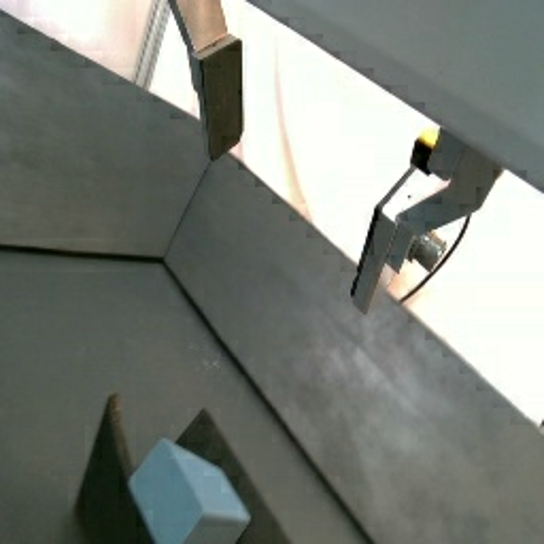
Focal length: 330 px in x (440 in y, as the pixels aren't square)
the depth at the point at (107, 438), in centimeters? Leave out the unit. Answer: 20.2
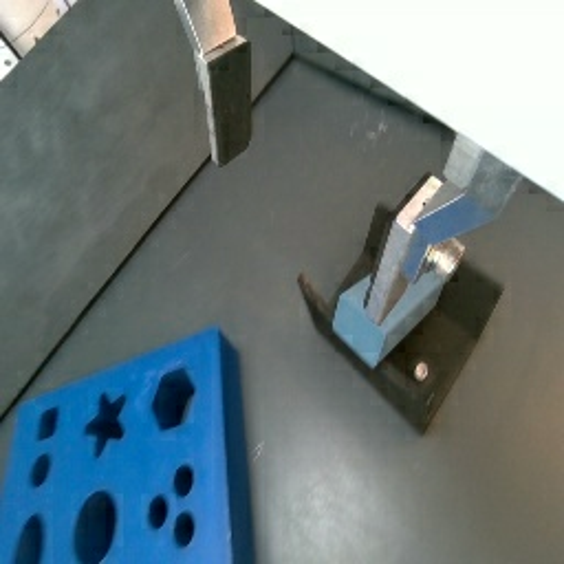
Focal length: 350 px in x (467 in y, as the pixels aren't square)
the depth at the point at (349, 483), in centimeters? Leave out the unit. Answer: 28.4
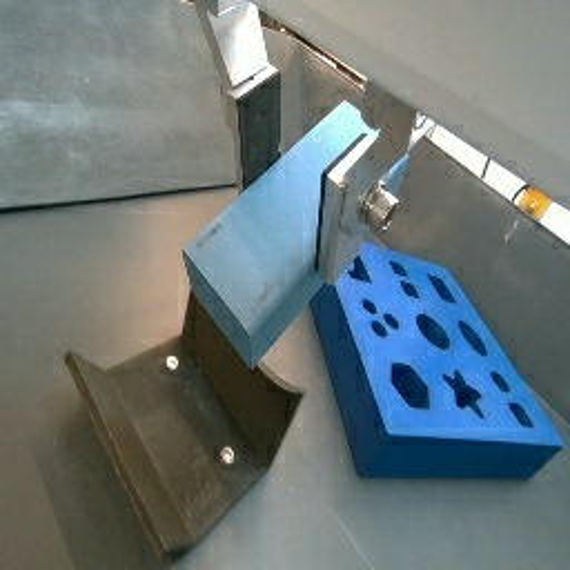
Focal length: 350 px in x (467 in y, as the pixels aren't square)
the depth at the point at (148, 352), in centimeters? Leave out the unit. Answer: 29.2
